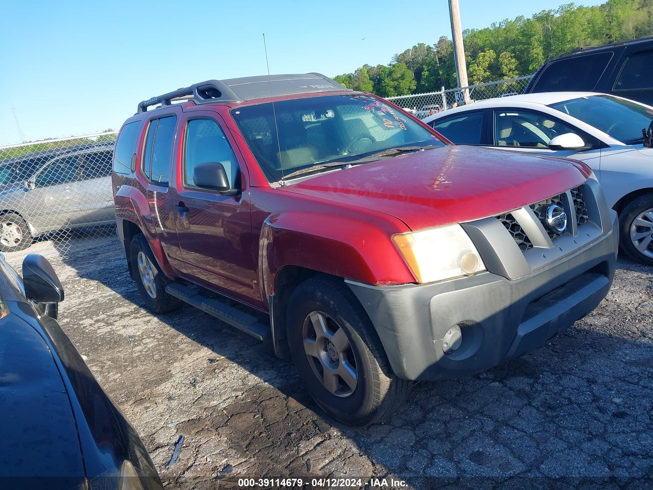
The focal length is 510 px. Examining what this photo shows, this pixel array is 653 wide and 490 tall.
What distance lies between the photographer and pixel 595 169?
4707 mm

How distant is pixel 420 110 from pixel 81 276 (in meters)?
9.09

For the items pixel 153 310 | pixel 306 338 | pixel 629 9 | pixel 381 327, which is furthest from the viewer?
pixel 629 9

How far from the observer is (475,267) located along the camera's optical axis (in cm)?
241

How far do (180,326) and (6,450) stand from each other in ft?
11.6

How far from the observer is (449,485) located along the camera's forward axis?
232 centimetres

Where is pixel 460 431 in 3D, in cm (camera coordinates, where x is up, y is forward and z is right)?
(-99, 271, 71)

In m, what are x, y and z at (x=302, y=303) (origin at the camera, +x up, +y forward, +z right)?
(-0.32, 2.80, -0.13)

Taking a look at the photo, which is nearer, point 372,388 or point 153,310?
point 372,388

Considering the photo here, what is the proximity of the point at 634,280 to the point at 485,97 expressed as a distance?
11655 millimetres

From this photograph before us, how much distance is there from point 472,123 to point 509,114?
430 millimetres

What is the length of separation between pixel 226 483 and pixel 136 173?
10.8 ft

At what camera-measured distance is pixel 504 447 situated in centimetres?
252

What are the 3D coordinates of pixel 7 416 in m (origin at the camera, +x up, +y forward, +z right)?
(-0.55, 1.63, -1.02)

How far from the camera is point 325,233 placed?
8.43 ft

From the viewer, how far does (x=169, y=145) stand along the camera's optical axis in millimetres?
4352

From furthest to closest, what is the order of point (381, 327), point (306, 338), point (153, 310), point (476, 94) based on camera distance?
point (476, 94) → point (153, 310) → point (306, 338) → point (381, 327)

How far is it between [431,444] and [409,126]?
2.41 metres

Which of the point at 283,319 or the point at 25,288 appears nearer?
the point at 25,288

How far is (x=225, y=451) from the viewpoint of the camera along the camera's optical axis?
9.46 ft

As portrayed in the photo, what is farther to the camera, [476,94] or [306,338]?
[476,94]

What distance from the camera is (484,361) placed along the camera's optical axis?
2.45 metres

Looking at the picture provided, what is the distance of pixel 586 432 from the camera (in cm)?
254
